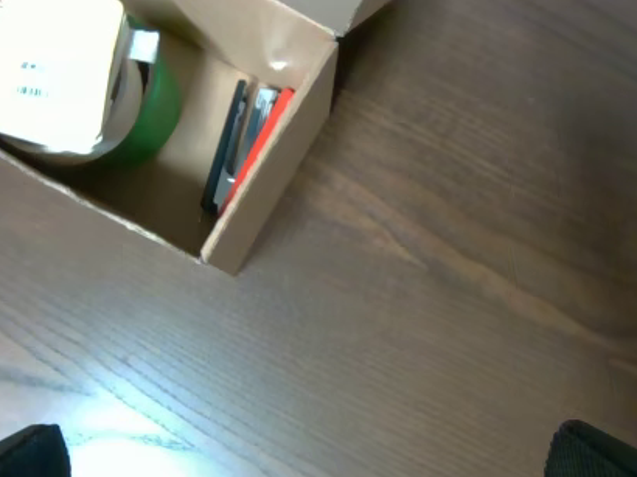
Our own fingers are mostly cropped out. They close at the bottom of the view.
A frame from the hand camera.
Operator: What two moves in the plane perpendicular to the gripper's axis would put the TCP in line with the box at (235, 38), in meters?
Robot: It's 0.05 m to the left and 0.08 m up in the gripper's frame.
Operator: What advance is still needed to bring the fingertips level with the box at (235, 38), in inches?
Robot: 11 in ahead.
